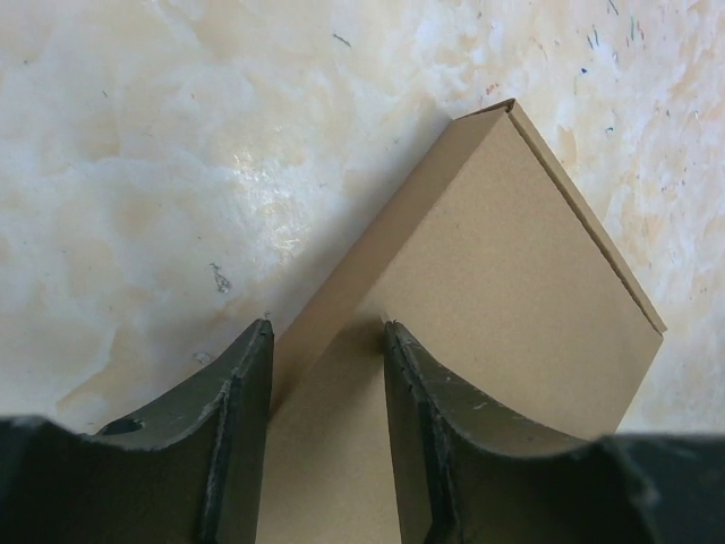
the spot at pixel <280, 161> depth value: 159 millimetres
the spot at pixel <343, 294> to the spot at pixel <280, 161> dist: 48 millimetres
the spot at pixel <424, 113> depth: 188 millimetres
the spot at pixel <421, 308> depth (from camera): 158 millimetres
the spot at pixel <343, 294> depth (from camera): 157 millimetres
